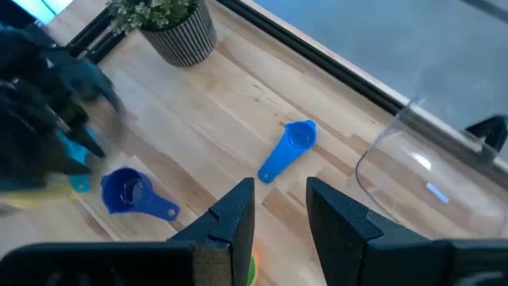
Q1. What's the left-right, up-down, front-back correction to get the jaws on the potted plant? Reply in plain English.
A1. Measured from the fingertips in the gripper frame, the potted plant lies 0.15 meters left, 0.09 meters up and 0.37 meters forward.

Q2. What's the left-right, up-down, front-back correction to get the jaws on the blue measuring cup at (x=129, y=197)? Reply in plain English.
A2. Measured from the fingertips in the gripper frame, the blue measuring cup at (x=129, y=197) lies 0.24 meters left, 0.20 meters down and 0.30 meters forward.

